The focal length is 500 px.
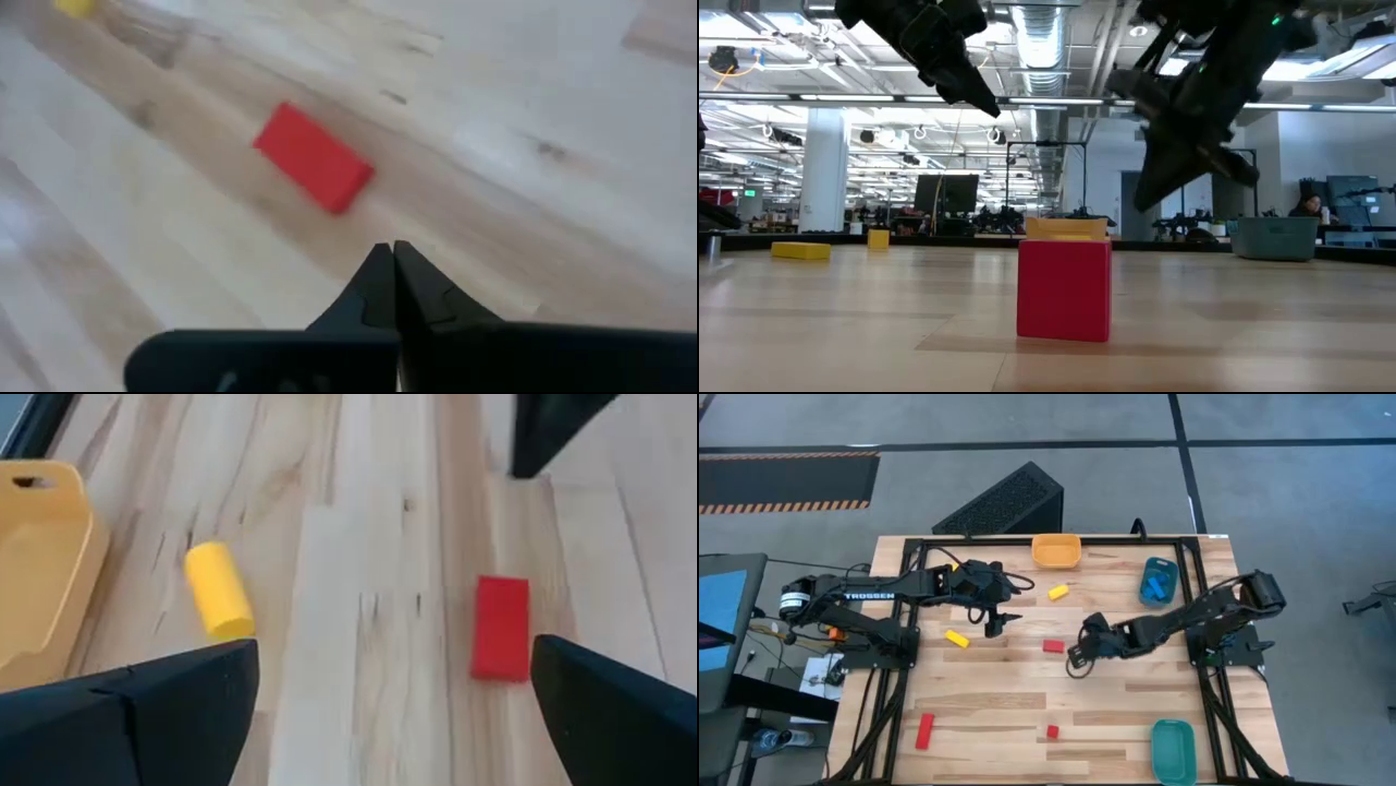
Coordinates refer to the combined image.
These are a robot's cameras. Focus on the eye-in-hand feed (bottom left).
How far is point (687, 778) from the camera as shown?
0.211 ft

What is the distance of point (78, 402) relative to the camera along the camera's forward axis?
1.443 feet

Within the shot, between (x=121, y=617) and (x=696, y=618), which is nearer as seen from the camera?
(x=696, y=618)

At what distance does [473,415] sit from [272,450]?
0.16m

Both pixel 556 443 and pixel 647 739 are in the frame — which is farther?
pixel 556 443

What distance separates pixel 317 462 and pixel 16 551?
228 mm

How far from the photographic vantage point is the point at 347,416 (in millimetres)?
400

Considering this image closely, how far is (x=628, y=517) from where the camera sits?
13.09 inches

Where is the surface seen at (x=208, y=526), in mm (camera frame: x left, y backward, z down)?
(101, -360, -46)

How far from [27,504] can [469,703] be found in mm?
329

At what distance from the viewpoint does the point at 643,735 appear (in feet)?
0.24

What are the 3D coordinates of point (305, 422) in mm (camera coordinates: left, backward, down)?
(35, -402, -136)

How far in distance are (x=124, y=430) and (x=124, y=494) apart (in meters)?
0.07

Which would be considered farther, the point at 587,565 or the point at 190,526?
the point at 190,526

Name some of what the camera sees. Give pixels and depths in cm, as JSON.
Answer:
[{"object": "red block", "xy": [501, 627], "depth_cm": 28.8}, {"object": "yellow block", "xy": [219, 588], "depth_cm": 31.0}]

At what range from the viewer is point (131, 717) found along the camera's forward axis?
0.208 feet

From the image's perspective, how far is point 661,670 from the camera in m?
0.28

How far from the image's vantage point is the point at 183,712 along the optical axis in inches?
2.90
